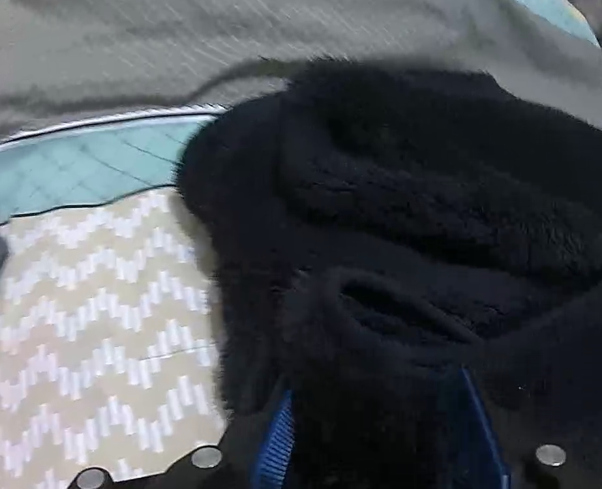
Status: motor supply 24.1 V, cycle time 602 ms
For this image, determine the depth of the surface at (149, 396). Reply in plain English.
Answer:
The surface at (149, 396) is at a depth of 20.0 centimetres.
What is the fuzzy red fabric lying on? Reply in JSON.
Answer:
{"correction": "the fuzzy fabric is black, not red", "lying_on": "a patterned, padded-looking surface and grey cloth"}
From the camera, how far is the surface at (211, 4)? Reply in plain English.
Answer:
From the viewpoint of this photo, the surface at (211, 4) is 35.1 centimetres away.
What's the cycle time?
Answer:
602 ms
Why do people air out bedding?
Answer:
Airing out bedding lets moisture escape and helps keep it smelling fresh.
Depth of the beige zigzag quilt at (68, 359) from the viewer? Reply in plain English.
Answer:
The scene depth at the beige zigzag quilt at (68, 359) is 20.3 centimetres.
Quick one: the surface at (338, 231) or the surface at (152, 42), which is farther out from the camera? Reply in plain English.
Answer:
Given the surface at (152, 42) and the surface at (338, 231), the farther one from the lens is the surface at (152, 42).
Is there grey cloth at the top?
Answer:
Yes, there is.
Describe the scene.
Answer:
A dark, fluffy piece of fabric lies bunched up, with the gripper's blue-edged jaws at the bottom of the view. Beneath and beside it is a beige surface with a white zigzag pattern and a teal border. Grey cloth stretches across the top.
